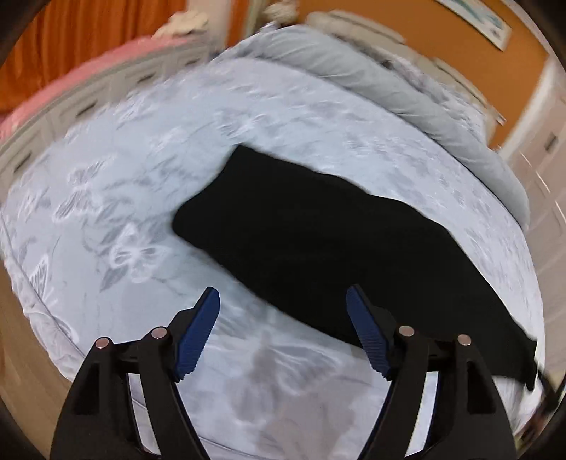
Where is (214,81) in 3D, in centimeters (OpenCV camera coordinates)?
(-18.9, -41.7, 49.0)

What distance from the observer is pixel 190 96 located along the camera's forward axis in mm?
411

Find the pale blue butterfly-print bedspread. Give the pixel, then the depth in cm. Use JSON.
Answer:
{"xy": [123, 177], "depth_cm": 24.2}

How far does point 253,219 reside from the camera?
0.237 meters

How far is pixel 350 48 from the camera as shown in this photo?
2.522ft

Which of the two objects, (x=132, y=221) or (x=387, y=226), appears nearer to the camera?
(x=132, y=221)

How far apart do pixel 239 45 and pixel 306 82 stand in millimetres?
432

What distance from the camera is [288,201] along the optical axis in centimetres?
26.2

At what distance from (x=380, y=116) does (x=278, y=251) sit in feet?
2.279

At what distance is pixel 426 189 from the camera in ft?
1.366

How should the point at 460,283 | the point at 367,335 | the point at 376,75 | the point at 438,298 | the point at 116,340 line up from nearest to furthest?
the point at 367,335 → the point at 116,340 → the point at 438,298 → the point at 460,283 → the point at 376,75

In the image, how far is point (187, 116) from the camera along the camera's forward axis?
35.5 cm

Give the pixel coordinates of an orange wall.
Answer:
[406, 28]

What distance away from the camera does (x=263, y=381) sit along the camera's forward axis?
158 millimetres

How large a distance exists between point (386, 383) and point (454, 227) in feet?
1.224

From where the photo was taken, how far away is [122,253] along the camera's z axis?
0.189 metres

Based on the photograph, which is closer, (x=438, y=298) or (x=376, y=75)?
(x=438, y=298)

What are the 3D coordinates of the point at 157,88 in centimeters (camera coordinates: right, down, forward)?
(-33.0, -37.5, 42.0)

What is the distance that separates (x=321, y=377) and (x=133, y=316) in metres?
0.187
